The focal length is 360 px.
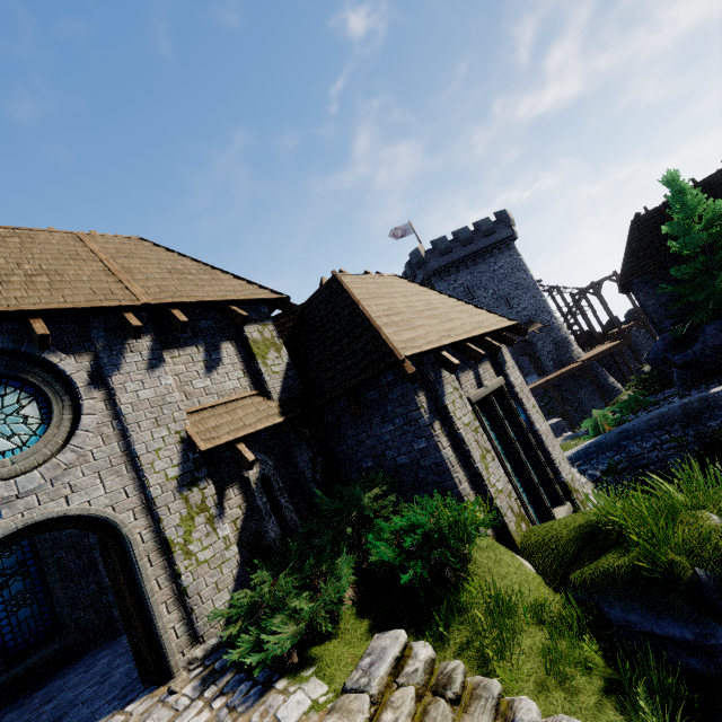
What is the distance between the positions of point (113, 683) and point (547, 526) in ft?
26.8

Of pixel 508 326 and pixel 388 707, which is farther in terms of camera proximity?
pixel 508 326

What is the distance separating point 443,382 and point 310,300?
16.0ft

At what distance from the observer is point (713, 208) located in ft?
55.9

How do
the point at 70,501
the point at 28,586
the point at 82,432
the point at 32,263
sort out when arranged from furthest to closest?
the point at 28,586, the point at 32,263, the point at 82,432, the point at 70,501

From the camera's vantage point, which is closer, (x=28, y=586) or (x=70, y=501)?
(x=70, y=501)

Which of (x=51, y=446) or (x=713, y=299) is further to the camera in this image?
(x=713, y=299)

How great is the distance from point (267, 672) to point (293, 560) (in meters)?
1.44

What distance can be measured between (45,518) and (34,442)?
124cm

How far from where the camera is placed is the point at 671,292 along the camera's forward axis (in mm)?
20297

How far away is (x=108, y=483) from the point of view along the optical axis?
5.72 m

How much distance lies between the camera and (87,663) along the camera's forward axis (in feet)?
25.3

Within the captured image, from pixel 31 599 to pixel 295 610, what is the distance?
819 cm

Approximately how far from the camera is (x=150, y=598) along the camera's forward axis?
5.37m

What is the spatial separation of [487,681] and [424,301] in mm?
8311

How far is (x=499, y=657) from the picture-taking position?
4.49m

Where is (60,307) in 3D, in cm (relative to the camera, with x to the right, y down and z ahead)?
(-489, -87, 587)

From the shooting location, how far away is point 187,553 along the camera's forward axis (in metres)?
5.94

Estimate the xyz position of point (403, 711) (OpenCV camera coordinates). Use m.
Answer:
(0.42, 3.50, 3.61)

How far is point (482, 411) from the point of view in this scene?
913 centimetres

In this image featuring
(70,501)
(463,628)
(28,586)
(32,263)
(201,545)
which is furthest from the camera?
(28,586)

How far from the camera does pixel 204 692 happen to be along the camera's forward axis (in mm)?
4660

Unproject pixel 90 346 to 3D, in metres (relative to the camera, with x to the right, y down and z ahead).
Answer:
(-4.77, -0.25, 6.37)
